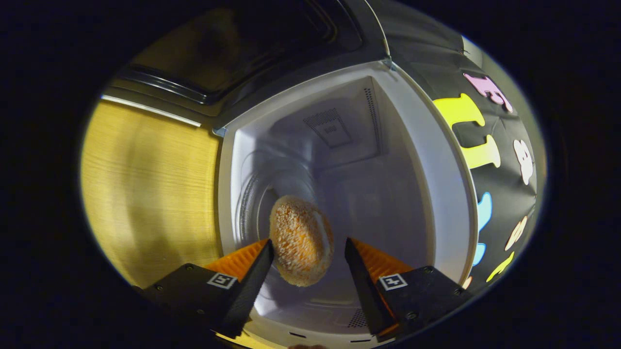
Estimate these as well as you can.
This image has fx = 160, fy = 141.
Compute the depth of the point at (289, 127) in camera coordinates. Reply in plain English. -> 7 in or so.
Compute the depth of the point at (222, 188) in camera coordinates. Reply in plain English. -> 6 in or so.
Compute the depth of the point at (420, 159) in camera coordinates. Reply in plain English. -> 3 in or so.
Compute the depth of the point at (359, 157) in camera coordinates. Reply in plain English. -> 12 in or so.
